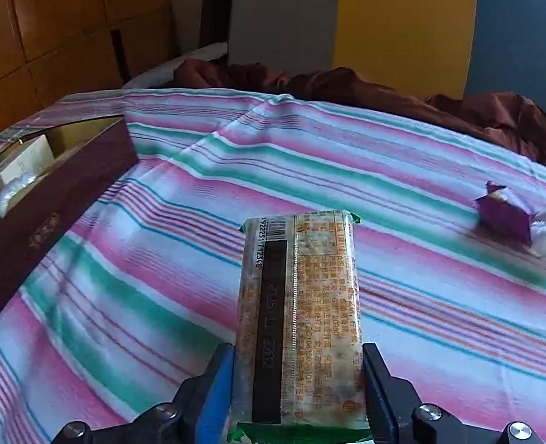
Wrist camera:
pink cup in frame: no
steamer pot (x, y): can't see any steamer pot
